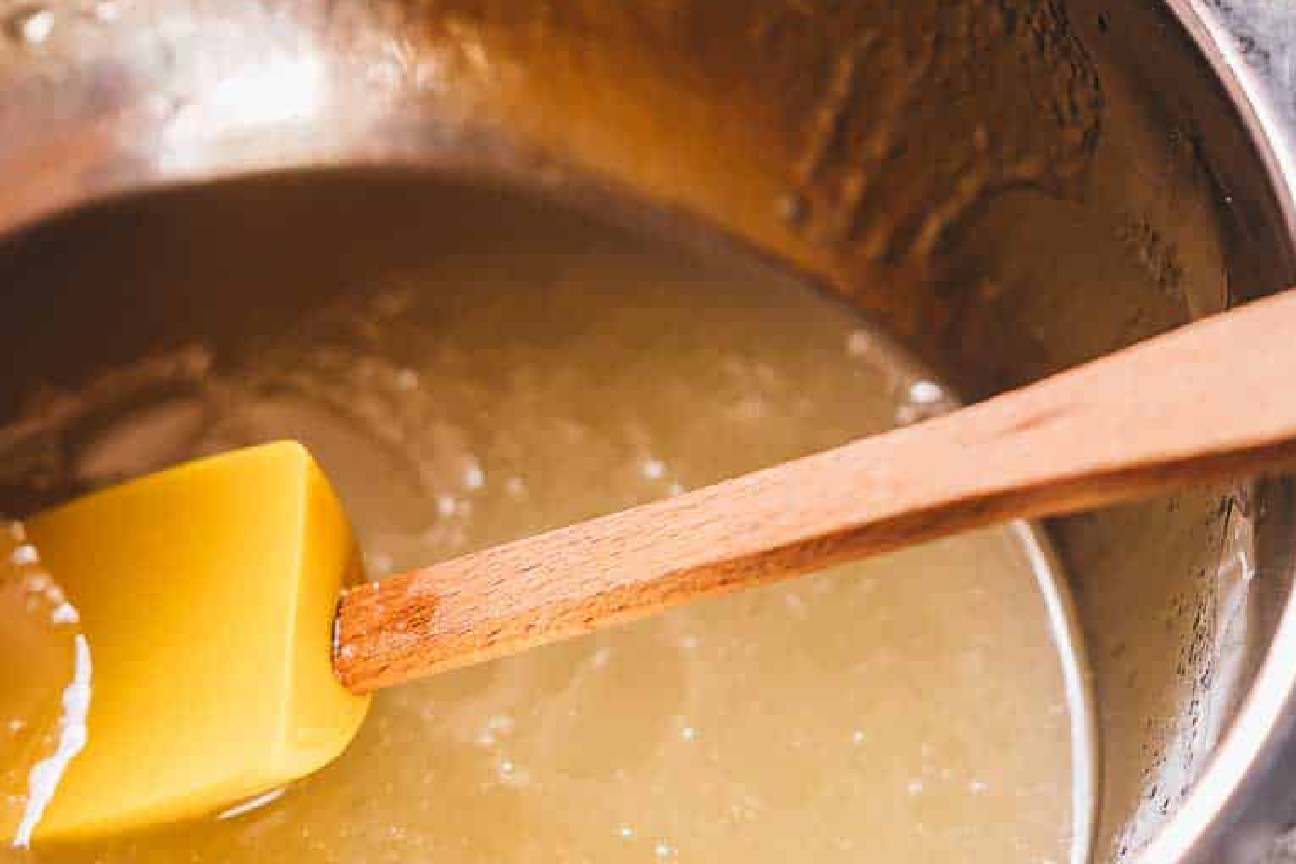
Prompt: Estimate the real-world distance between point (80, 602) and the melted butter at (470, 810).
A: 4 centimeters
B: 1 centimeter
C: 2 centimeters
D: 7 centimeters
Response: A: 4 centimeters

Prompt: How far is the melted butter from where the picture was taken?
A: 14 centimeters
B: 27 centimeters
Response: B: 27 centimeters

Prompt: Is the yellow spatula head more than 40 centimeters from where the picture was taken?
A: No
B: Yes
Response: A: No

